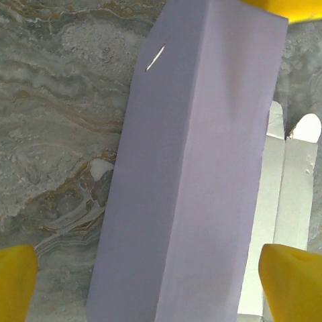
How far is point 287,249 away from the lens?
0.086m

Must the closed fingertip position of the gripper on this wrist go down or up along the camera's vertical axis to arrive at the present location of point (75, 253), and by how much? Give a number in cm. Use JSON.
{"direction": "down", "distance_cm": 4.4}

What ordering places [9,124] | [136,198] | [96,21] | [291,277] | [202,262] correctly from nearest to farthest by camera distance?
1. [291,277]
2. [202,262]
3. [136,198]
4. [9,124]
5. [96,21]

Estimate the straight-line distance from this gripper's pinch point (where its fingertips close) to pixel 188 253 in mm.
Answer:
18

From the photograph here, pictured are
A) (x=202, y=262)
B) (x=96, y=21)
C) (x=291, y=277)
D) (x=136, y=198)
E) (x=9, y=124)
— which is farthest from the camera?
(x=96, y=21)

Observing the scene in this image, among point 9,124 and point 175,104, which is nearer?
point 175,104

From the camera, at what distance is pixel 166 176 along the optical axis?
11.4 centimetres

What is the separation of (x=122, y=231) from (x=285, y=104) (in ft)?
0.796

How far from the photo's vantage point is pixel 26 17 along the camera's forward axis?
22.1 cm

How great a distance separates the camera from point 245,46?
0.365 feet

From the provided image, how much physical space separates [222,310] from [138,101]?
142 mm

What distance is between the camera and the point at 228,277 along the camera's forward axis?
108 mm

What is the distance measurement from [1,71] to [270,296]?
242mm

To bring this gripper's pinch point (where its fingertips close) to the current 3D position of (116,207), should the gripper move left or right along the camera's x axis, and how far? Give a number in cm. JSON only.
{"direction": "left", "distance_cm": 2.7}

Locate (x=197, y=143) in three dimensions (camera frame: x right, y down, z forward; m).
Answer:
(0.014, -0.007, 0.106)

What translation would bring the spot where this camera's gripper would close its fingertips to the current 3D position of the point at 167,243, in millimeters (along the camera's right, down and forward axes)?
(7, -4, 8)

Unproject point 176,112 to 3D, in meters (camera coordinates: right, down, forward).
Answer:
(0.007, -0.022, 0.117)

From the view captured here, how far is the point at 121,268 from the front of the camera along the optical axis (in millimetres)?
148

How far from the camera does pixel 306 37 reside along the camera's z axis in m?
0.322

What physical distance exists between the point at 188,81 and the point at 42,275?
197mm

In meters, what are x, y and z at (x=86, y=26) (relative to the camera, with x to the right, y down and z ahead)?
(-0.069, -0.125, 0.238)

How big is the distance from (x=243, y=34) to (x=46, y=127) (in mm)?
174

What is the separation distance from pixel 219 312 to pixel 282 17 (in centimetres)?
12.7

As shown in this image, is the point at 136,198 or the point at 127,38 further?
the point at 127,38

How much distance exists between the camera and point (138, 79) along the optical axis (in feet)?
0.698

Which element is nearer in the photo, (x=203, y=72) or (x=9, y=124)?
(x=203, y=72)

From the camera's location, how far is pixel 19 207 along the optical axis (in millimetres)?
209
